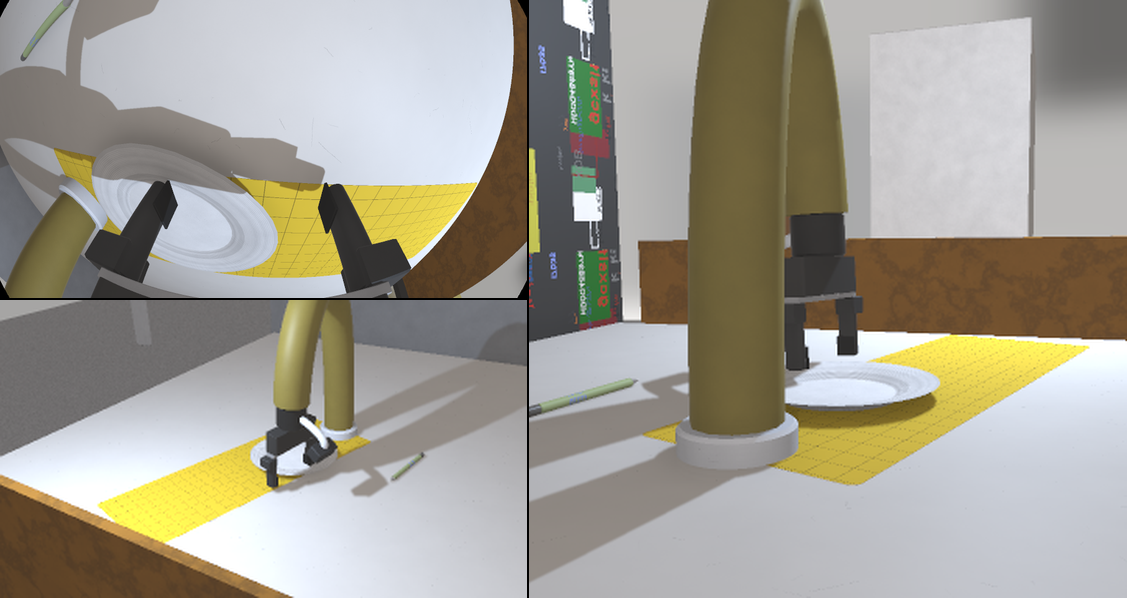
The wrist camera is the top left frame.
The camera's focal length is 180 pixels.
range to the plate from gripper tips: 5.4 centimetres
